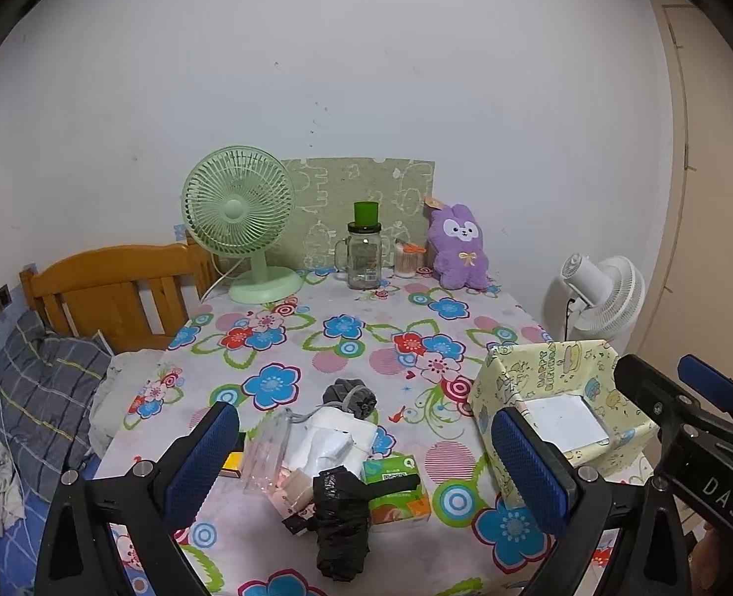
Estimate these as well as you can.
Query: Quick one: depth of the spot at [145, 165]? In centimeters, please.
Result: Roughly 59.4 centimeters from the viewpoint.
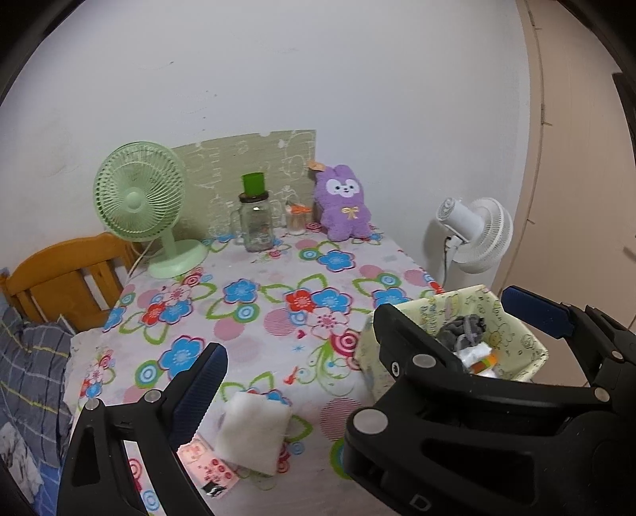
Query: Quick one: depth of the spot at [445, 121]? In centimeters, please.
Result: Roughly 64.7 centimeters from the viewpoint.
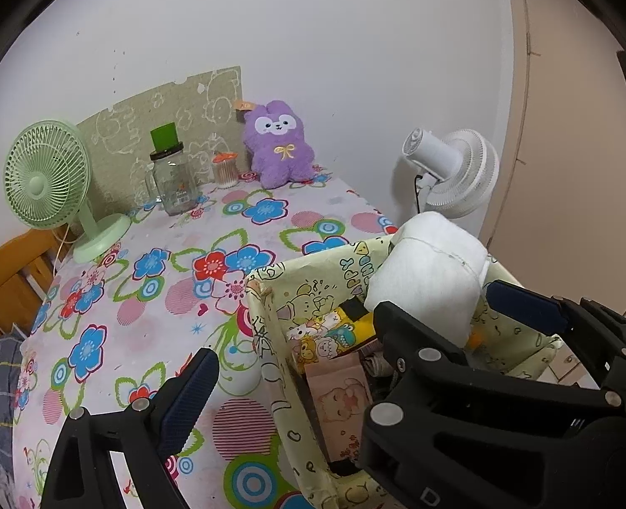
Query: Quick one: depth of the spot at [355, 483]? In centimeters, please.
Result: Roughly 7.4 centimeters from the viewpoint.
